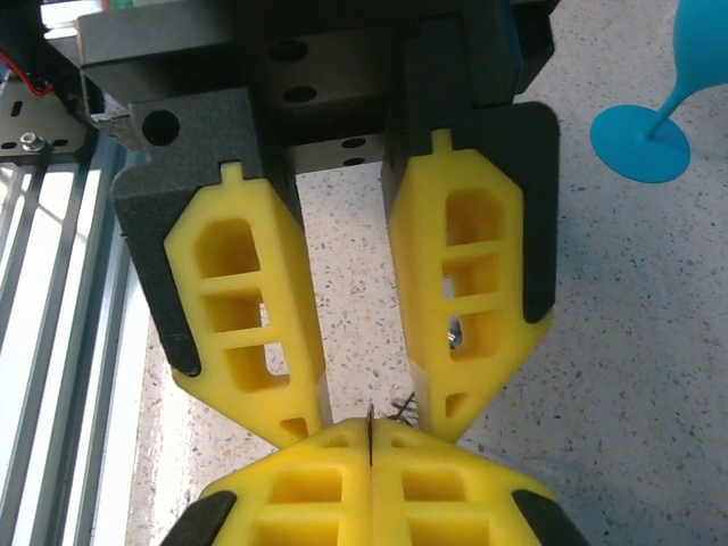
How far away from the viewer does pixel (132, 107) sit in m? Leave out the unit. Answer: 0.077
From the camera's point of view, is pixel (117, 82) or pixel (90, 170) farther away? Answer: pixel (90, 170)
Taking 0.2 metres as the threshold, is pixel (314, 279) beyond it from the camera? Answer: Yes
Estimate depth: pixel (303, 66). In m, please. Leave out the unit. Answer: 0.080
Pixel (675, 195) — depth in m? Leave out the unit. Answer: 0.317
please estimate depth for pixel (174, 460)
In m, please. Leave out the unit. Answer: 0.237
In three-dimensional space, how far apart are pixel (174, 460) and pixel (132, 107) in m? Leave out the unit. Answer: 0.214
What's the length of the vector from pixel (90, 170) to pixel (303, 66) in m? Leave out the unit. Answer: 0.305
